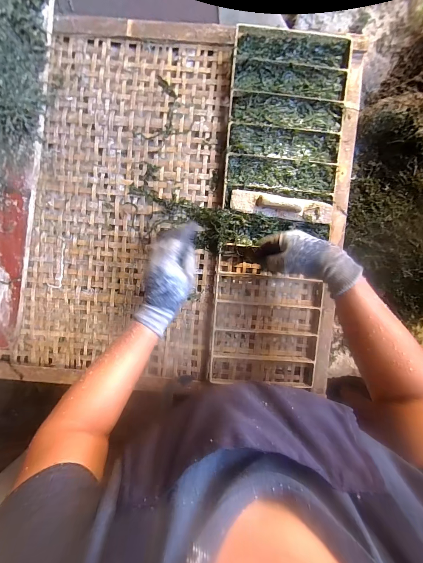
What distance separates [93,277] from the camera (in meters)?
0.557

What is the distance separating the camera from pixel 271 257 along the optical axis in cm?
44.1

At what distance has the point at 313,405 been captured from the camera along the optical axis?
29.2 cm

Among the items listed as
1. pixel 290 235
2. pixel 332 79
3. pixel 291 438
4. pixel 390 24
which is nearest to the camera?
pixel 291 438

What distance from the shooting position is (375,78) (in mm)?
751

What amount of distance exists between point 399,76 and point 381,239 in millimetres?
520

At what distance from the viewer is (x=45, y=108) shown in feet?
1.736

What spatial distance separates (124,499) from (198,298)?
0.378m

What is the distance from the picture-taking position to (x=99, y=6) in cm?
68.1

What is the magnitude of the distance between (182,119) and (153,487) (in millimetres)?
601

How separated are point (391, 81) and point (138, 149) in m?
0.779

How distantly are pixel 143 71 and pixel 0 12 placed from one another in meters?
0.247

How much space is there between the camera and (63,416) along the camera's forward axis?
32.4 centimetres

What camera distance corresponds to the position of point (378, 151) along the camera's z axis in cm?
71.7

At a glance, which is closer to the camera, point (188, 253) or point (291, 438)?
point (291, 438)

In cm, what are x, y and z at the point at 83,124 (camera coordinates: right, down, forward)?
(-27.5, -34.0, 54.1)

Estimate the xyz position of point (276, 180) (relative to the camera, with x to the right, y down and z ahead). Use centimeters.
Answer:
(13.2, -20.5, 51.0)

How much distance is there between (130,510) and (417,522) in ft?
0.698

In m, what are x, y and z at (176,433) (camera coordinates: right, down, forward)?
(-0.036, 0.159, 0.261)

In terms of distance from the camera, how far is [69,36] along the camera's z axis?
54.3cm

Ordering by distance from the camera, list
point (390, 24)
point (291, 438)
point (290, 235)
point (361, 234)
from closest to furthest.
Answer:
point (291, 438), point (290, 235), point (361, 234), point (390, 24)

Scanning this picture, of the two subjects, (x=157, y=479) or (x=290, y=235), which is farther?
(x=290, y=235)

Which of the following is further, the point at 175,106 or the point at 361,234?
the point at 361,234
